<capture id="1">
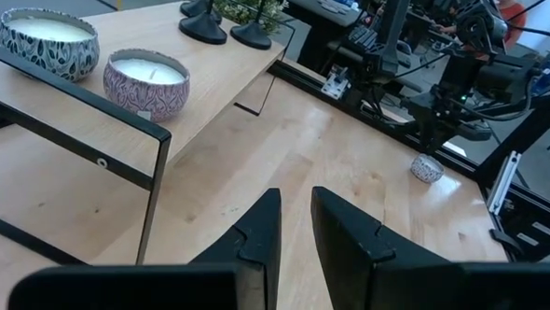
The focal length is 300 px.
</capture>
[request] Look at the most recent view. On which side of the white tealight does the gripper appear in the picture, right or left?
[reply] Right
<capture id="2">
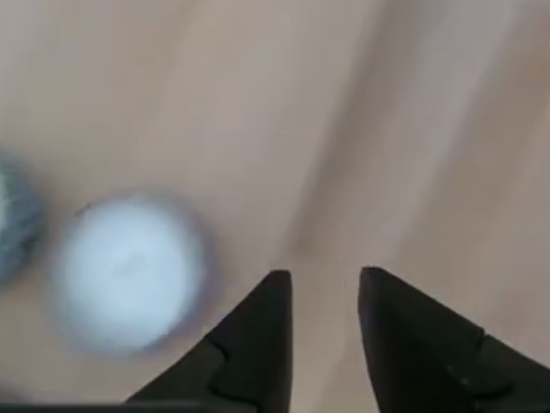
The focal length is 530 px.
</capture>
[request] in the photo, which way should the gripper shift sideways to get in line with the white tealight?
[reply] Left
